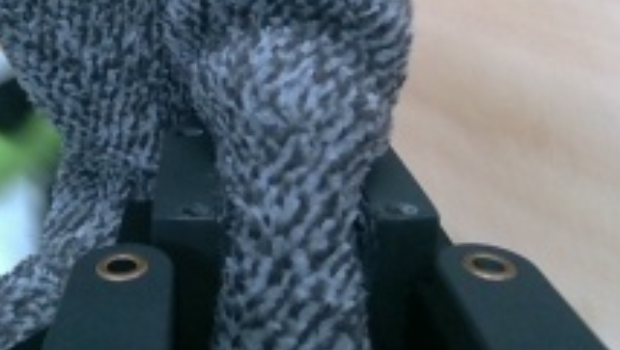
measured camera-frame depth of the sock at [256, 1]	0.08 m
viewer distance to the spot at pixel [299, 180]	0.08 m
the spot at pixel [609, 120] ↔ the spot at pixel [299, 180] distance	0.25 m
